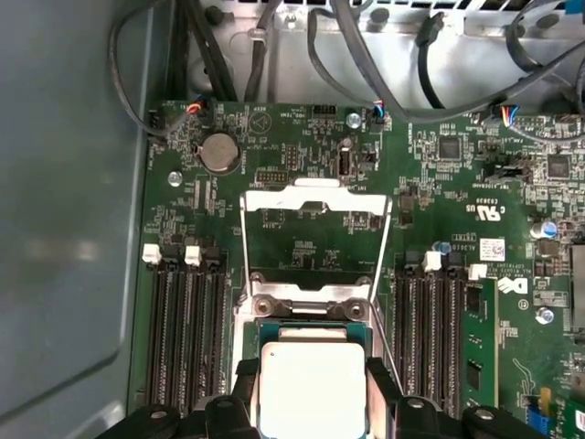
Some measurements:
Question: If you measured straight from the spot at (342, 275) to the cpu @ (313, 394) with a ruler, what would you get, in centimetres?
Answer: 6.2 centimetres

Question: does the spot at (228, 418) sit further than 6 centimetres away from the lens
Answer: yes

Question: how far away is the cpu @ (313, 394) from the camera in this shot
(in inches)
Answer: 5.7 inches

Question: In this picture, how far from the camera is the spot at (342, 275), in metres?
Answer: 0.188 metres

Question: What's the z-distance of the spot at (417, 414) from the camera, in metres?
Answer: 0.100 metres

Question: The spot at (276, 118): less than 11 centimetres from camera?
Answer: no

